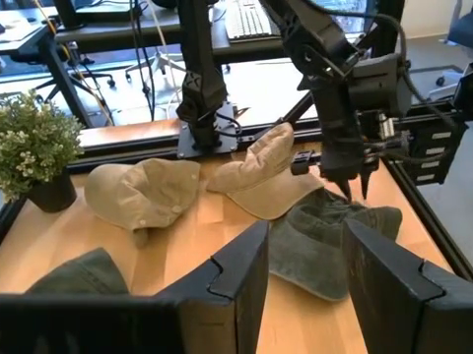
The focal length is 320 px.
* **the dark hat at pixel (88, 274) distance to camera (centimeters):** 44.1
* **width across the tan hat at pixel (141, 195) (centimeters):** 20.3
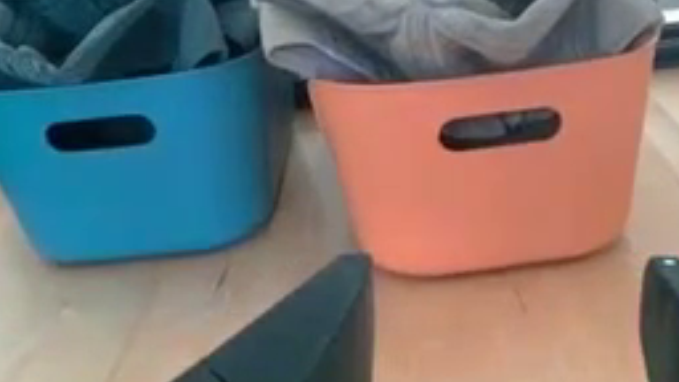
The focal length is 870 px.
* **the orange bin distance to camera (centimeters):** 45.0
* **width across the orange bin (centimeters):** 15.8
